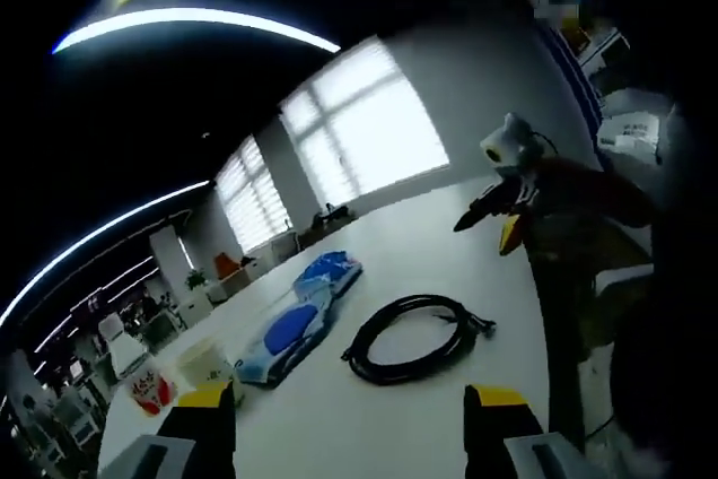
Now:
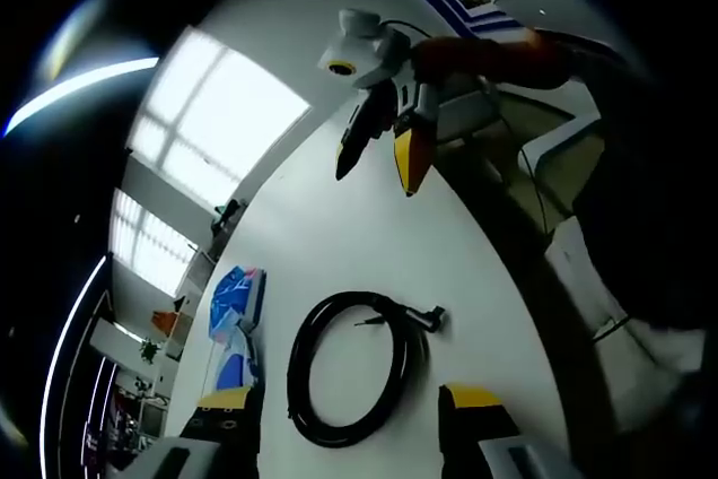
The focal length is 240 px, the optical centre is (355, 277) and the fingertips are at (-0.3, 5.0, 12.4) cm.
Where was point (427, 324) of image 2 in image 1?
[481, 324]
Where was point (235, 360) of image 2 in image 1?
[307, 310]
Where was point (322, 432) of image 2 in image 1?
[365, 365]
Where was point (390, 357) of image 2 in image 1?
[445, 340]
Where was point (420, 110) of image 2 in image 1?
[530, 204]
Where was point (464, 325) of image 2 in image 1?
[503, 338]
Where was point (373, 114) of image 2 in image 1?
[499, 196]
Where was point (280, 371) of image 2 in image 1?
[349, 328]
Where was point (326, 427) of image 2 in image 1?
[370, 364]
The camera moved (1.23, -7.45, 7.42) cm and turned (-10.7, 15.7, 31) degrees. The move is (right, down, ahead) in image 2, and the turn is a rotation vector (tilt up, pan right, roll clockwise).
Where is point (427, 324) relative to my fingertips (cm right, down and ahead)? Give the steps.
In image 1: (481, 324)
Lens distortion: large, but it has little effect on this depth
Without the rotation = (481, 324) rotated by (10.7, -15.7, -31) degrees = (403, 230)
Shift in y = 230 − 324 = -94 px
Pixels from centre = 230 − 277 = -47 px
Depth = (focal length × move down − pixels from centre × move ahead) ÷ shift = (240 × (-7.45) − (-47) × 7.42) ÷ (-94) = (-1788 − (-348.74)) ÷ (-94) = -1439.26 ÷ (-94) = 15.3 cm
Right of the camera ≈ 4.8 cm
Down from the camera ≈ 3.1 cm
Offset = (right, down, depth) − fingertips = (4.8, 3.1, 15.3) − (-0.3, 5.0, 12.4) = (5.1, -1.9, 2.9) cm
If I closed now, would that point be between the fingertips? no
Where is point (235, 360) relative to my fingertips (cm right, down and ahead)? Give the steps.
In image 1: (307, 310)
Lens distortion: too large to triangulate
Estimated depth ≈ 29.4 cm
Right of the camera ≈ -16.9 cm
Down from the camera ≈ 11.7 cm
Offset = (right, down, depth) − fingertips = (-16.9, 11.7, 29.4) − (-0.3, 5.0, 12.4) = (-16.6, 6.7, 17.0) cm
If I closed now, would that point be between the fingertips? no
